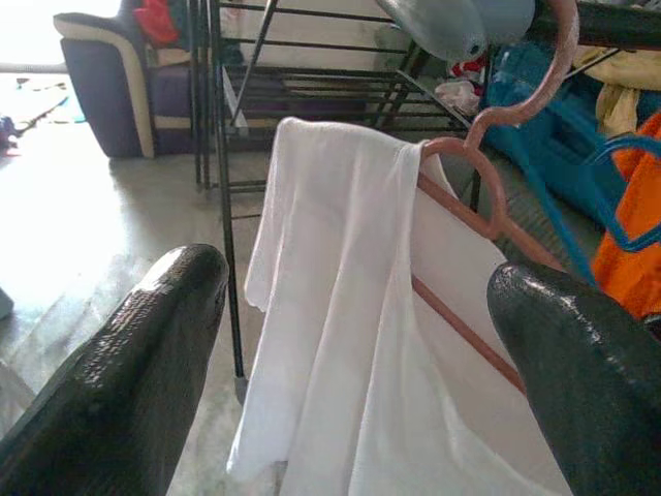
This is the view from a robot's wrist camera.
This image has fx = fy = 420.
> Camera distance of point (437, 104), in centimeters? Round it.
97
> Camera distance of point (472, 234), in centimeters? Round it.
26
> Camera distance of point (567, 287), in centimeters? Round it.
8
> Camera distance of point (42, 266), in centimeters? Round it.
104
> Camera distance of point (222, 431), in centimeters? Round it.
81
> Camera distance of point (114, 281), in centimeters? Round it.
104
